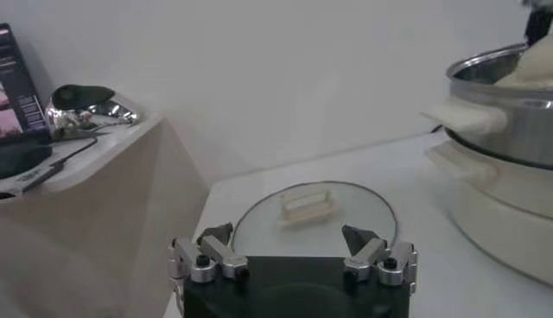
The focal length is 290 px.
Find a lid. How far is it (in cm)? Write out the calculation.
Position in the image: (290, 225)
Opposite edges: (242, 219), (395, 219)
Span in pixels = 395 − 242 = 153 px
Real span ≈ 27.6 cm
Depth = focal length × real span ÷ span in pixels = 290 × 27.6 ÷ 153 = 52.3 cm
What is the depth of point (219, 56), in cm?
62.9
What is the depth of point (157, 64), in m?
0.63
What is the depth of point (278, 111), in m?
0.68
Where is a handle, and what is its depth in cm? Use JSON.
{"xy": [467, 117], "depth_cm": 28.3}
